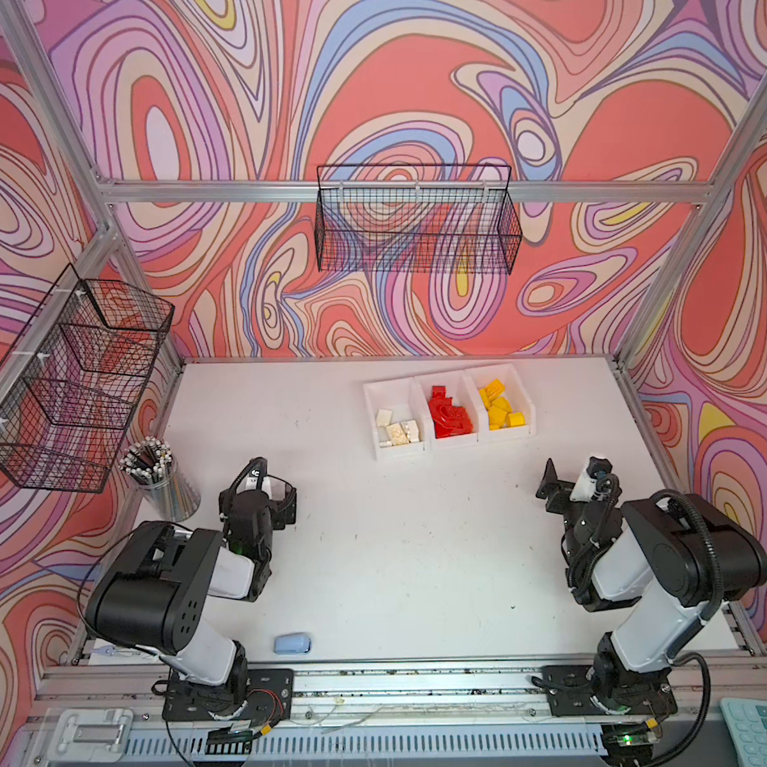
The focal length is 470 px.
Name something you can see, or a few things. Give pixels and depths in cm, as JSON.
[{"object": "white lego brick held", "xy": [397, 435], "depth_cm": 106.4}, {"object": "metal cup of pens", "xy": [149, 463], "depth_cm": 85.4}, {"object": "green calculator", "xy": [762, 732], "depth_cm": 69.9}, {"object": "blue eraser block", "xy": [283, 643], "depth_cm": 78.3}]
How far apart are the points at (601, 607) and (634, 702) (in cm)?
14.1
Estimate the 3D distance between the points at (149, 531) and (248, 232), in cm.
72.2
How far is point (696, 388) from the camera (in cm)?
100.3
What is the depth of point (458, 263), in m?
1.099
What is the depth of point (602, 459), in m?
0.797
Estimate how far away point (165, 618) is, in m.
0.447
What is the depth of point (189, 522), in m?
0.945
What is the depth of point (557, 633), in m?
0.822
